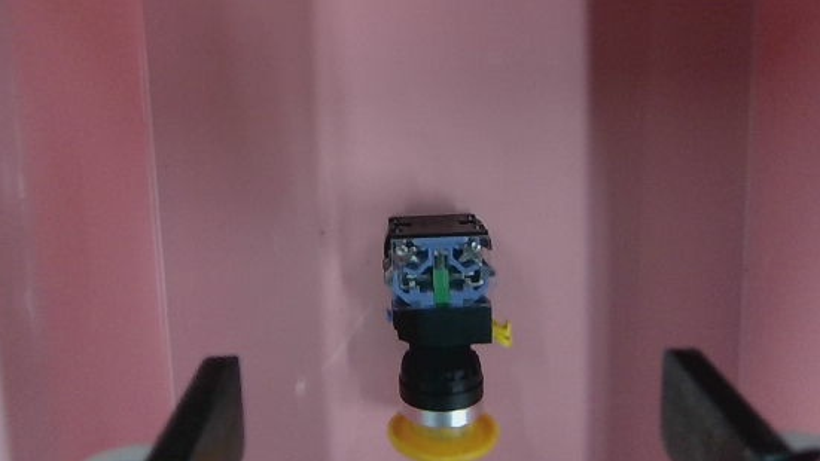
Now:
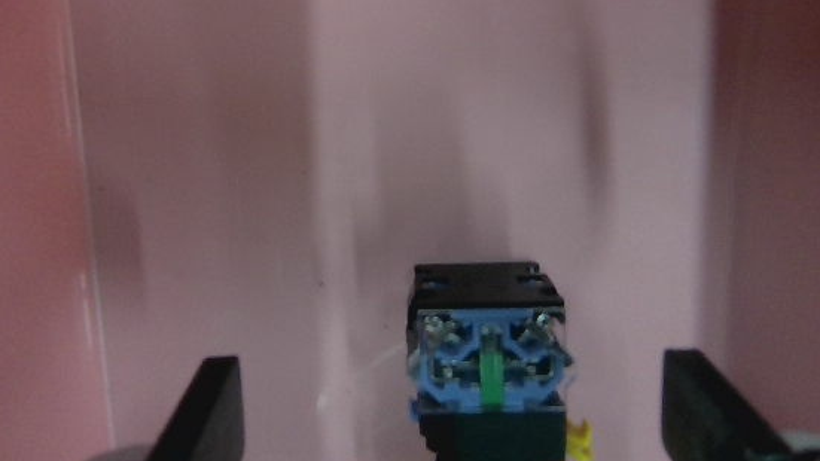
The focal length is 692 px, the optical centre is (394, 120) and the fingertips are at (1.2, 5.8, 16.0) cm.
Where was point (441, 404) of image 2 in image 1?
[407, 304]
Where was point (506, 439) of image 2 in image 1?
[452, 327]
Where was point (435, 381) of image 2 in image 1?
[403, 288]
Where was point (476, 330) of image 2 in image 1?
[431, 253]
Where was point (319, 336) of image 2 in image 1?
[321, 269]
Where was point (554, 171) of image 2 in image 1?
[484, 152]
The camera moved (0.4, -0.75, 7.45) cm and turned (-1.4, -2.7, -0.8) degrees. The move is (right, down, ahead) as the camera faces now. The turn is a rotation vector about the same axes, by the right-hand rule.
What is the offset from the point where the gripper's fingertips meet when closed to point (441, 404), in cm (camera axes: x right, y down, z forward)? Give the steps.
Same point in image 1: (407, 304)
Lens distortion: small
With the camera's turn undone = (407, 304) rotated by (1.4, 2.7, 0.8) degrees = (437, 287)
Disparity in y = 287 − 404 = -117 px
Pixels from centre = 287 − 120 = 167 px
Depth = (focal length × move down − pixels from centre × move ahead) / disparity = (692 × (-0.75) − 167 × 7.45) / (-117) = (-519 − 1244.15) / (-117) = -1763.15 / (-117) = 15.1 cm
Right of the camera = (x − centre x) × depth / focal length = (441 − 394) × 15.1 / 692 = 1.0 cm
Down from the camera = (y − centre y) × depth / focal length = (404 − 120) × 15.1 / 692 = 6.2 cm
From the fingertips = (right, down, depth) − fingertips = (1.0, 6.2, 15.1) − (1.2, 5.8, 16.0) = (-0.2, 0.4, -0.9) cm
Would the fingertips close on that exact spot? yes
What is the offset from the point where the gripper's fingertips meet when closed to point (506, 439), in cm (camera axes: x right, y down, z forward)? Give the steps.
Same point in image 1: (452, 327)
Lens distortion: small
With the camera's turn undone = (452, 327) rotated by (1.4, 2.7, 0.8) degrees = (482, 311)
Disparity in y = 311 − 439 = -128 px
Pixels from centre = 311 − 120 = 191 px
Depth = (focal length × move down − pixels from centre × move ahead) / disparity = (692 × (-0.75) − 191 × 7.45) / (-128) = (-519 − 1422.95) / (-128) = -1941.95 / (-128) = 15.2 cm
Right of the camera = (x − centre x) × depth / focal length = (506 − 394) × 15.2 / 692 = 2.5 cm
Down from the camera = (y − centre y) × depth / focal length = (439 − 120) × 15.2 / 692 = 7.0 cm
From the fingertips = (right, down, depth) − fingertips = (2.5, 7.0, 15.2) − (1.2, 5.8, 16.0) = (1.3, 1.2, -0.8) cm
Would the fingertips close on that exact spot? maybe
